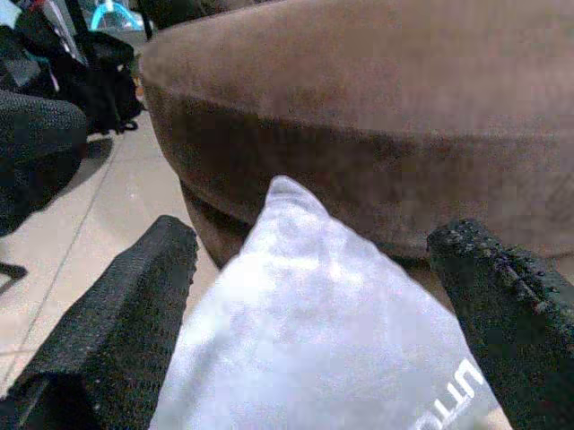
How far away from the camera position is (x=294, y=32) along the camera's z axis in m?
0.38

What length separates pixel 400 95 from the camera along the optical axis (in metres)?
0.30

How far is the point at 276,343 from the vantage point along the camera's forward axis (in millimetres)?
284

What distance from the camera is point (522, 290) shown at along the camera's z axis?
6.7 centimetres

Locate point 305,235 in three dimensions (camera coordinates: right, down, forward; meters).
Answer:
(0.020, 0.020, 0.332)

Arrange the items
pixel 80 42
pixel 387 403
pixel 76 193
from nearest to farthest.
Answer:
pixel 387 403 < pixel 76 193 < pixel 80 42

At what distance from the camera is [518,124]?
0.957 feet

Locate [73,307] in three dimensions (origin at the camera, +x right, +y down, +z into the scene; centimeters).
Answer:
(-3.7, 1.7, 6.5)

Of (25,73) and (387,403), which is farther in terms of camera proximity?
(25,73)

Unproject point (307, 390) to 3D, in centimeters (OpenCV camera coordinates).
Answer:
(1.7, 13.0, 26.7)

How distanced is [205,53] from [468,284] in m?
0.40

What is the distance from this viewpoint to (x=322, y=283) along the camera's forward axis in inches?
11.91

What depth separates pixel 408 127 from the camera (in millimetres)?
304

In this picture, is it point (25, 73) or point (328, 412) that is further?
point (25, 73)

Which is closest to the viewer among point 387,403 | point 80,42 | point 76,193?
point 387,403

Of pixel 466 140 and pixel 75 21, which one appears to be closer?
pixel 466 140

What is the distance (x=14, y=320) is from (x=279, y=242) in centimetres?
61.9

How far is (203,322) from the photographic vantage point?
31.9cm

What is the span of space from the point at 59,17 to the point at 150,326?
132.3 centimetres

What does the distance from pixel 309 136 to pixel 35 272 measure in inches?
27.76

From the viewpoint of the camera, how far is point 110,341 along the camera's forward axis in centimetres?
6.0

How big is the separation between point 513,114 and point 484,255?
0.27 m

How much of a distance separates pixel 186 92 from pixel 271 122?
12.3cm
